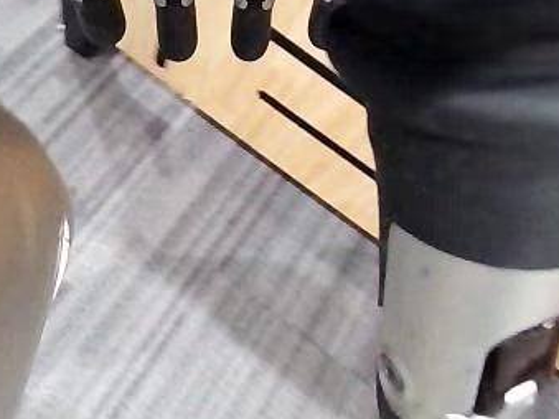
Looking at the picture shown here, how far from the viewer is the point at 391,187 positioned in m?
0.085

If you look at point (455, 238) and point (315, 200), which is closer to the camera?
point (455, 238)

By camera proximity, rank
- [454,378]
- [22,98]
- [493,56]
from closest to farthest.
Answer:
1. [493,56]
2. [454,378]
3. [22,98]

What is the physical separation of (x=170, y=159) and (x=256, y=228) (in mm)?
146

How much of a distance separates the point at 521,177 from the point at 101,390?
1.850ft

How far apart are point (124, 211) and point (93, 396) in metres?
0.212

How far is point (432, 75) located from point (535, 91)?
1.2 cm

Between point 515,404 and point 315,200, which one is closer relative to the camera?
point 515,404

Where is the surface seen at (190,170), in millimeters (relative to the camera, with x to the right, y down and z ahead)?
(-119, -52, 652)

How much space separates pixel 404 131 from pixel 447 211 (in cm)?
1.4

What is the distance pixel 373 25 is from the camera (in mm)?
70

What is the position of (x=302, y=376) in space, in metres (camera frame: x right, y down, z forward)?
(0.026, 0.201, 0.624)

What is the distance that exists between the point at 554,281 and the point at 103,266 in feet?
1.845

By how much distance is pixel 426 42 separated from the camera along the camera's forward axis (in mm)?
65

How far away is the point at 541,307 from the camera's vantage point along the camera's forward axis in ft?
0.287

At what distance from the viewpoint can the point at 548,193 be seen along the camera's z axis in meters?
0.072

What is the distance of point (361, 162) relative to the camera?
525 mm

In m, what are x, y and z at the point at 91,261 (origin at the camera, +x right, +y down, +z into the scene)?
(-0.225, 0.062, 0.579)

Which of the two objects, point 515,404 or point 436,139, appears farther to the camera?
point 515,404

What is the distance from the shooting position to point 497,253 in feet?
0.263

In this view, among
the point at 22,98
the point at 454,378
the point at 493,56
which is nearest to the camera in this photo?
the point at 493,56

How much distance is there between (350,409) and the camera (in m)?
0.633

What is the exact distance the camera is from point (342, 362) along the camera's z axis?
64.6 cm
